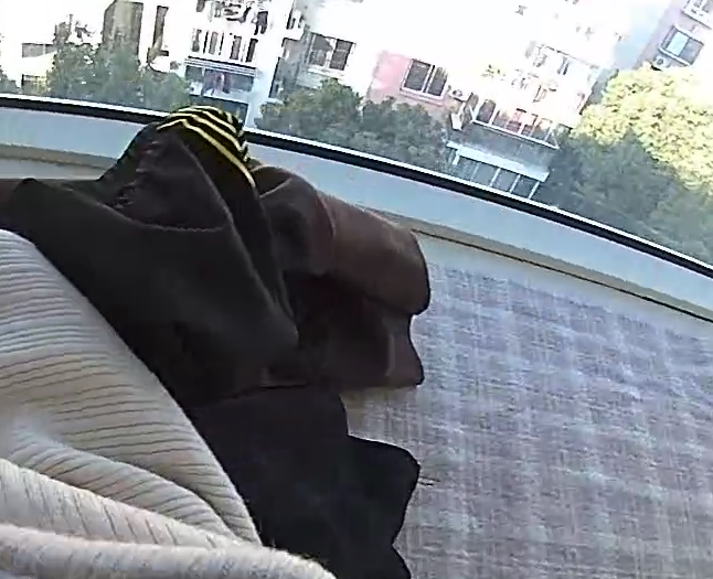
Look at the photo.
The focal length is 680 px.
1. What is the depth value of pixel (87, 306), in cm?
about 26.1 cm
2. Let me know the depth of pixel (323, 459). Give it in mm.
about 340 mm
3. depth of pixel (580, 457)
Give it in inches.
about 15.9 in
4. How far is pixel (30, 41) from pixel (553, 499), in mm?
about 468 mm
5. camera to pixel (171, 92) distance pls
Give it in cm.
about 46.7 cm
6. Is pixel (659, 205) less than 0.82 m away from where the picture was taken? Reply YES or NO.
YES
